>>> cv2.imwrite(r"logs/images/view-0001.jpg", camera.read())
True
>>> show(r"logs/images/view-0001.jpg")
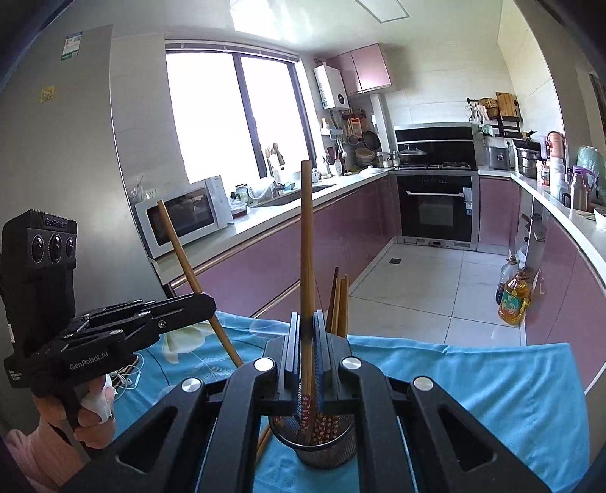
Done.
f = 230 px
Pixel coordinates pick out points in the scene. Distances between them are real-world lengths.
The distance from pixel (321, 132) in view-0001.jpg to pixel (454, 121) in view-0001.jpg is 1.48 m.
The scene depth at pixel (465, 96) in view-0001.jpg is 1.52 m.
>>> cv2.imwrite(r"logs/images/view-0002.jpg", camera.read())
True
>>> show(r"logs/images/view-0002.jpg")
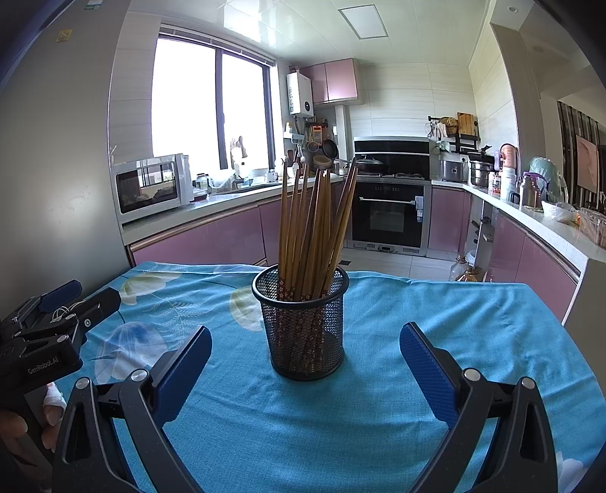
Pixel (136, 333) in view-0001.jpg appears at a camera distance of 0.10 m.
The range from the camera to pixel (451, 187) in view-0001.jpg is 1.73 m.
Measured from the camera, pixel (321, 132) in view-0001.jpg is 2.09 m away.
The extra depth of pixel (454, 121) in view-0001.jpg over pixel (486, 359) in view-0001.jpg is 1.50 m.
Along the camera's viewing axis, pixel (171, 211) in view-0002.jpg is 0.88 m out.
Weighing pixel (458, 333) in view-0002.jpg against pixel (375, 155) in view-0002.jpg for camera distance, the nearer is pixel (458, 333) in view-0002.jpg.
